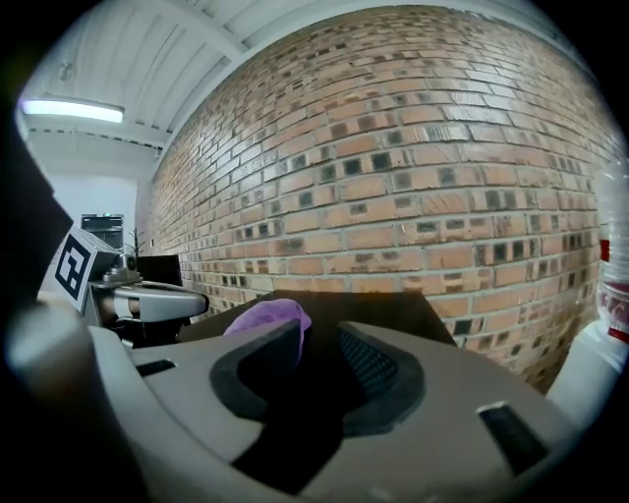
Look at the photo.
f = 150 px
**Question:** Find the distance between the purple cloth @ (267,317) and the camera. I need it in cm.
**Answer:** About 14.0 centimeters

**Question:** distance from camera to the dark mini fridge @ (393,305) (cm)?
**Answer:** About 26.0 centimeters

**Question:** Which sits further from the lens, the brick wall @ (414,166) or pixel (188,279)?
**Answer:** Pixel (188,279)

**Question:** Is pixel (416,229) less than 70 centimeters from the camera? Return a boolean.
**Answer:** True

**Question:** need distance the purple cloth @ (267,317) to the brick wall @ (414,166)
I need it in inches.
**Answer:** About 16.2 inches

